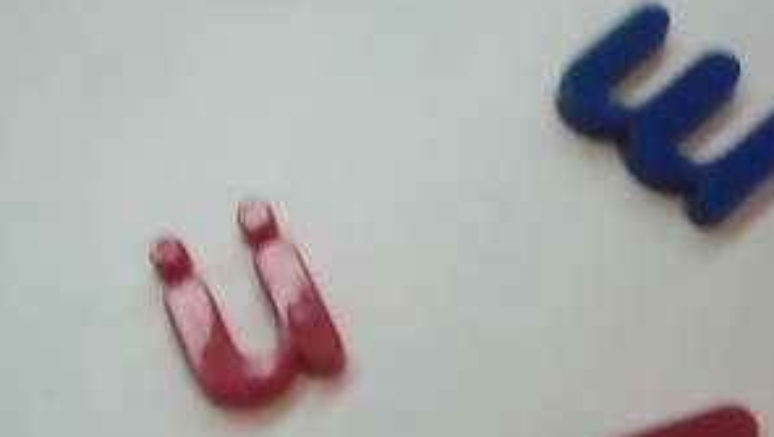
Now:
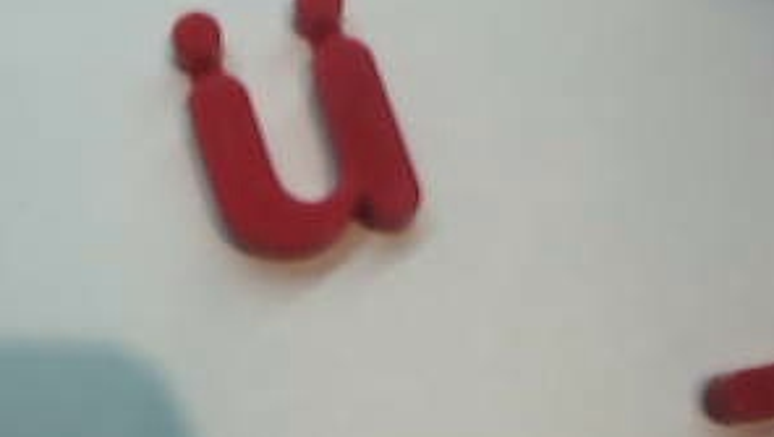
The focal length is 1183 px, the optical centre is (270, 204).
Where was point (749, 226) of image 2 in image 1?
[602, 338]
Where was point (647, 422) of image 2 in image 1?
out of view
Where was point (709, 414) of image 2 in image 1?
out of view
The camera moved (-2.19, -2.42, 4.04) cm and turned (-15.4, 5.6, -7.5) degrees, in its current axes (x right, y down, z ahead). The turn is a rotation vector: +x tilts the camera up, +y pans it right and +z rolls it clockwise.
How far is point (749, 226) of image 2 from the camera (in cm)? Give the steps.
In image 1: (602, 338)
Lens distortion: small
With the camera's turn undone = (602, 338) rotated by (15.4, -5.6, 7.5) degrees = (481, 53)
Shift in x = 481 − 749 = -268 px
Pixels from centre = 481 − 270 = 211 px
Depth = (focal length × move right − pixels from centre × move ahead) / shift = (1183 × (-2.19) − 211 × 4.04) / (-268) = (-2590.77 − 852.44) / (-268) = -3443.21 / (-268) = 12.8 cm
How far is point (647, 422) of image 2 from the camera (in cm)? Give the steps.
In image 1: out of view, so can't triangulate
Depth by eye ≈ 12.4 cm
